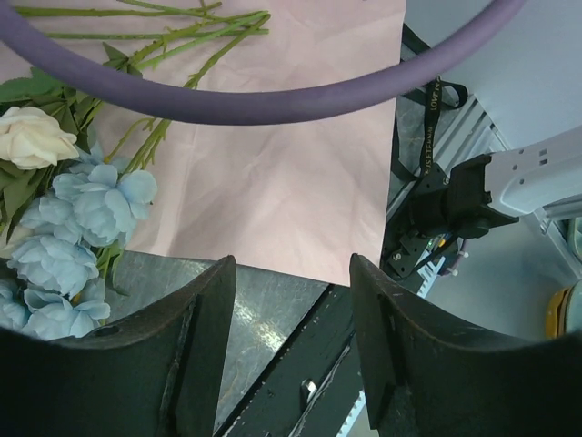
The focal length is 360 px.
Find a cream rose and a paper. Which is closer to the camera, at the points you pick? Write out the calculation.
Cream rose: pixel (33, 141), depth ≈ 24.0 cm
Paper: pixel (289, 198), depth ≈ 42.1 cm
Comparison: 24.0 < 42.1
Answer: cream rose
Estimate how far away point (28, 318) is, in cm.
26.0
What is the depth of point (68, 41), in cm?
34.4
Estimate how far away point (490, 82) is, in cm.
63.9
